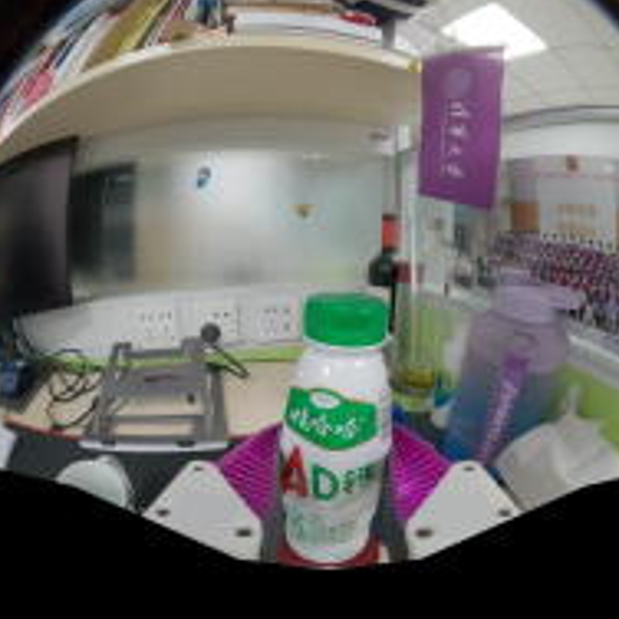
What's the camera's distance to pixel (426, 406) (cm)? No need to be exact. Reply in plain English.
Somewhere near 39 centimetres.

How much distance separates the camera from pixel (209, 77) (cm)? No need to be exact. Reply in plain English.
The camera is 26 centimetres from pixel (209, 77).

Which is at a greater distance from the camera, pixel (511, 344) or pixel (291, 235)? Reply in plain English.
That would be pixel (291, 235).

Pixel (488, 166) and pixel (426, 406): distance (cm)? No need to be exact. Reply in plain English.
Roughly 34 centimetres in a straight line.

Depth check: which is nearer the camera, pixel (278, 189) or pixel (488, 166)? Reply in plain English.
Pretty sure it's pixel (488, 166).

